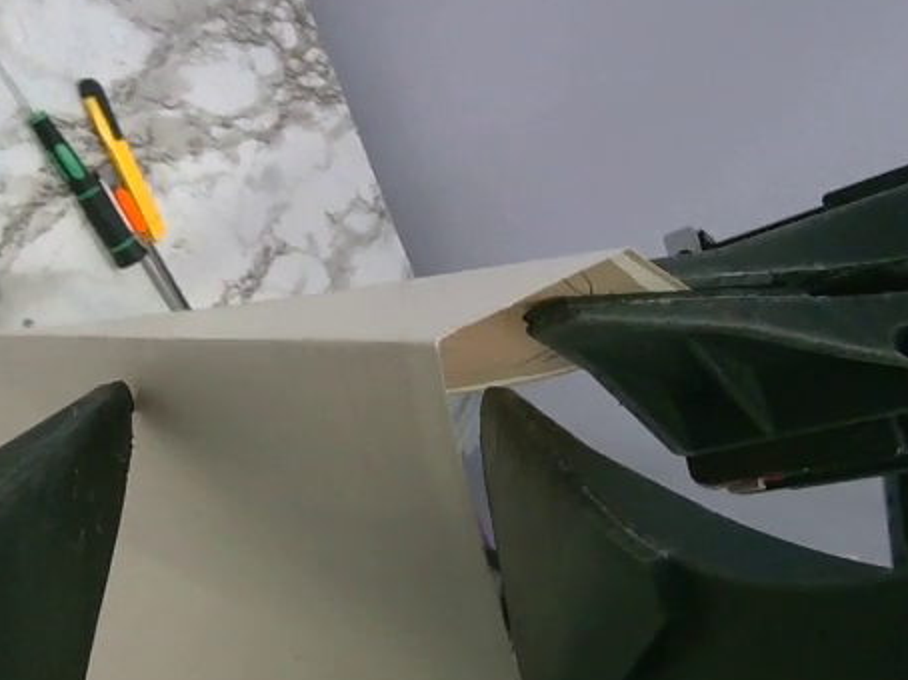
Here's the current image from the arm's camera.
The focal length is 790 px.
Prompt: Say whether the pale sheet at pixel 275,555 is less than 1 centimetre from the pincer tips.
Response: no

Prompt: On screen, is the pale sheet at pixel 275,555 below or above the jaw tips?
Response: below

